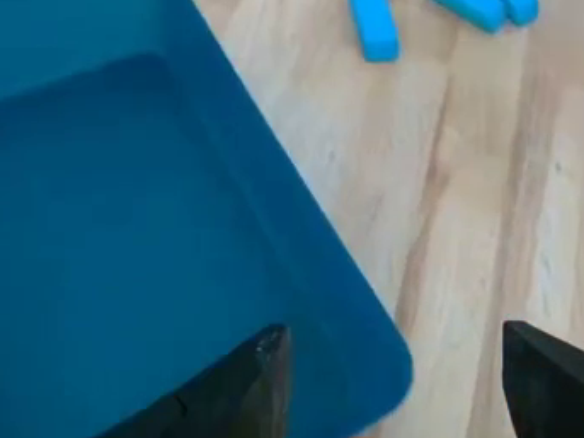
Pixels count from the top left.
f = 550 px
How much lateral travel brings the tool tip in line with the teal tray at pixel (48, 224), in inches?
left 6.2
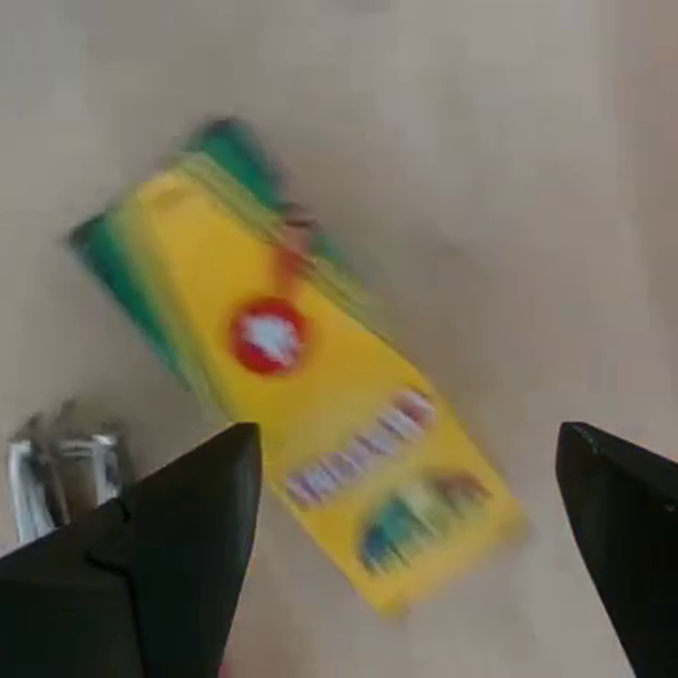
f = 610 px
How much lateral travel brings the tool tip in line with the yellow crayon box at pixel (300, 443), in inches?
left 0.8
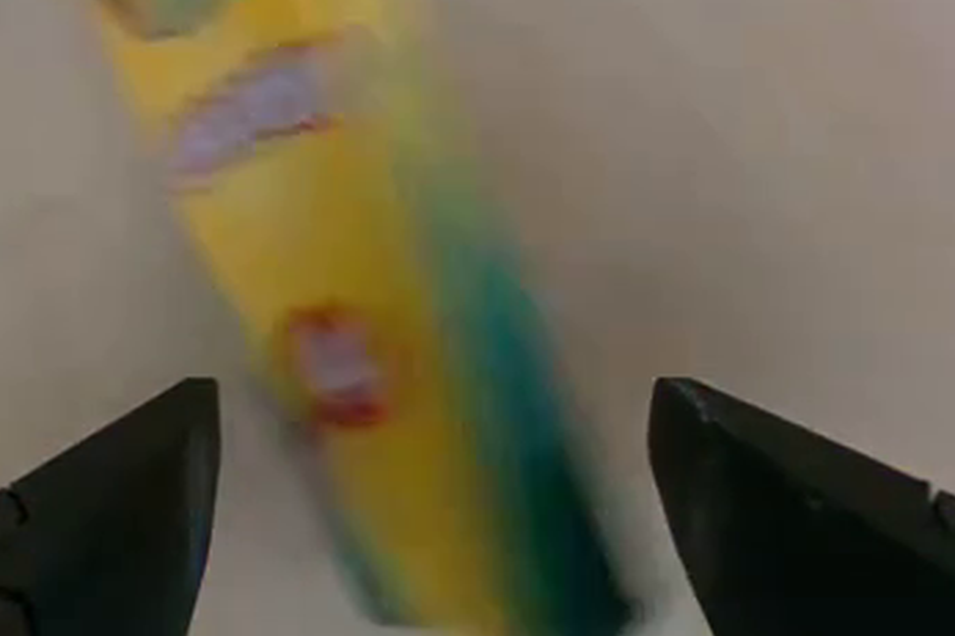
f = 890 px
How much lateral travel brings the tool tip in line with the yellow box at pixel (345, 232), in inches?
left 0.4
